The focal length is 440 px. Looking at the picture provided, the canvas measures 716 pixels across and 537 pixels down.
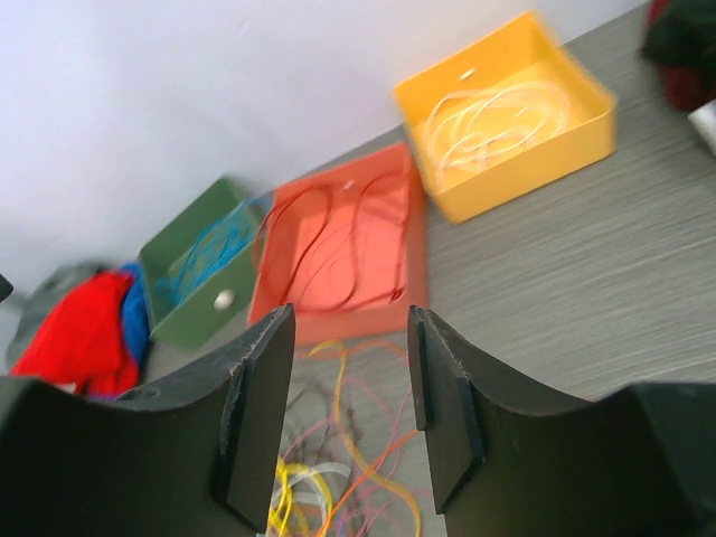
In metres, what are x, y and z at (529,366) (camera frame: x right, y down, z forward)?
(0.141, 0.082, 0.363)

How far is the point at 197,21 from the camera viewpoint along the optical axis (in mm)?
481

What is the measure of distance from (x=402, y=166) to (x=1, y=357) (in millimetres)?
791

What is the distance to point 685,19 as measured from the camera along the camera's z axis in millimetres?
292

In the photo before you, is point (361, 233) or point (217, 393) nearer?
point (217, 393)

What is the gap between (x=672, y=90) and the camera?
1.333ft

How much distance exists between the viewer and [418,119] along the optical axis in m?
0.580

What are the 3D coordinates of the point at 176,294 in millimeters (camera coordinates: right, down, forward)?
(-270, 39, 643)

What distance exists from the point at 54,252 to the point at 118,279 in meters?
0.208

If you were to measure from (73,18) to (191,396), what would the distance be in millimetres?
566

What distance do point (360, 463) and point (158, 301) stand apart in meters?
0.370

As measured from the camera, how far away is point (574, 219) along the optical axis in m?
0.412

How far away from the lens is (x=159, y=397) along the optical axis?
7.0 cm

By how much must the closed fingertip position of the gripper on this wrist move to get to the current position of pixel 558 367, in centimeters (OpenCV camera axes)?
(16.3, 6.2, 20.2)

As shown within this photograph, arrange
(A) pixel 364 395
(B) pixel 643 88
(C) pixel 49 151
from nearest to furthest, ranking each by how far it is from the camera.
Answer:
(A) pixel 364 395, (B) pixel 643 88, (C) pixel 49 151

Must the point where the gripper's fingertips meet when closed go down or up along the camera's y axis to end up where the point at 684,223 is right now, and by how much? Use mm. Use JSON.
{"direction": "up", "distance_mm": 55}

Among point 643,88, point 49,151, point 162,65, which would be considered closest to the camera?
point 643,88

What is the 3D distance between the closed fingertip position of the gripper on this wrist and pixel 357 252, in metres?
0.377

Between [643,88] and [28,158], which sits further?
[28,158]

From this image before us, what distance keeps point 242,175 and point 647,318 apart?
542 millimetres

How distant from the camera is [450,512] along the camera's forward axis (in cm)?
9.5

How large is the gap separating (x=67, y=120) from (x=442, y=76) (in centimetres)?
48.2

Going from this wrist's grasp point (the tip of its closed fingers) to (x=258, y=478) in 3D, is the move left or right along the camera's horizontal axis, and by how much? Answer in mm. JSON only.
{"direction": "left", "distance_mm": 21}

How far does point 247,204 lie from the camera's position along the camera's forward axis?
600 millimetres

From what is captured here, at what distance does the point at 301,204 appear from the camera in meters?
0.573

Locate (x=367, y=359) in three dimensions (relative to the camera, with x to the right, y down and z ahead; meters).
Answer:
(0.008, 0.092, 0.442)

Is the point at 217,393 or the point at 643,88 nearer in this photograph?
the point at 217,393
